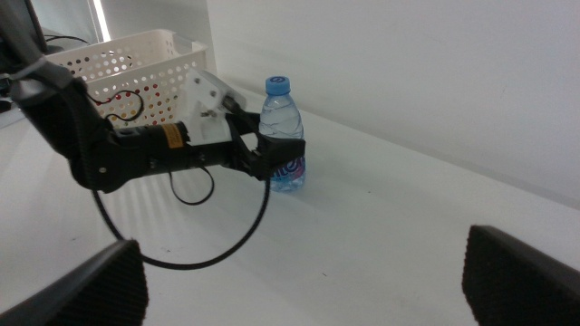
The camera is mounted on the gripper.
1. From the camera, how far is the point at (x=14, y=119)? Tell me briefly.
The distance between the lens and the point at (x=14, y=119) is 0.82 meters.
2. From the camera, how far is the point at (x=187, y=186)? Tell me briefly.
The distance between the lens and the point at (x=187, y=186) is 0.61 meters.
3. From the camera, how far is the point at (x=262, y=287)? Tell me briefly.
The distance between the lens and the point at (x=262, y=287) is 0.45 meters.
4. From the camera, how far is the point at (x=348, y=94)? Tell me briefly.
The distance between the lens and the point at (x=348, y=94) is 0.75 meters.
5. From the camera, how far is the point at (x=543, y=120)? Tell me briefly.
The distance between the lens and the point at (x=543, y=120) is 0.56 meters.
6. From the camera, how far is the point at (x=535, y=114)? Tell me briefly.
The distance between the lens and the point at (x=535, y=114) is 0.56 meters.
